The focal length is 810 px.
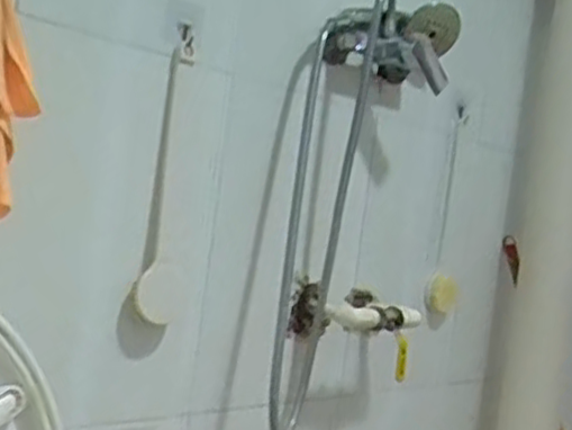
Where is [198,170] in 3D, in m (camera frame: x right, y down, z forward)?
(-0.109, -0.055, 1.013)

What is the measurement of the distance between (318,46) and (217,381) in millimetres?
469

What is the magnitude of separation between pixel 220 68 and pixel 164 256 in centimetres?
24.7

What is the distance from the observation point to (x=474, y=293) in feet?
4.471

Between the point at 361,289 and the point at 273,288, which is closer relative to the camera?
the point at 273,288

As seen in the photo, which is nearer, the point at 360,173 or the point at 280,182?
the point at 280,182

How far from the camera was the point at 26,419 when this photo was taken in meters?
0.570

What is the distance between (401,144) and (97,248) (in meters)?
0.601

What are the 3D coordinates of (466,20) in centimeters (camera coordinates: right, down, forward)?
(38.3, -41.1, 170.4)

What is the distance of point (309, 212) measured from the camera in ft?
3.800

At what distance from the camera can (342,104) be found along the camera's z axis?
44.01 inches

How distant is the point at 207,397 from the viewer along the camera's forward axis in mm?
1041

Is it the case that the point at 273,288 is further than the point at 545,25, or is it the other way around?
the point at 545,25

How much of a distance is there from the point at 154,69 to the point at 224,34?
11.3 cm

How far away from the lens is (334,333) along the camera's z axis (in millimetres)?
1273

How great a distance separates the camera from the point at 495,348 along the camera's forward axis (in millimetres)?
1409

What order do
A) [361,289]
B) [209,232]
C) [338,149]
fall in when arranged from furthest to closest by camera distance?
1. [361,289]
2. [338,149]
3. [209,232]

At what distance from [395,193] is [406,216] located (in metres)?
0.051

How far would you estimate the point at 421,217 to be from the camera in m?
1.353

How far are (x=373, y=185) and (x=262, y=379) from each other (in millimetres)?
380

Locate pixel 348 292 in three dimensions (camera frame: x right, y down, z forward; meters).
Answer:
(0.095, 0.116, 1.221)

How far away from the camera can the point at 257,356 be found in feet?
3.411

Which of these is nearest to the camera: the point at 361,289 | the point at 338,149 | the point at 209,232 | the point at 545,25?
the point at 209,232
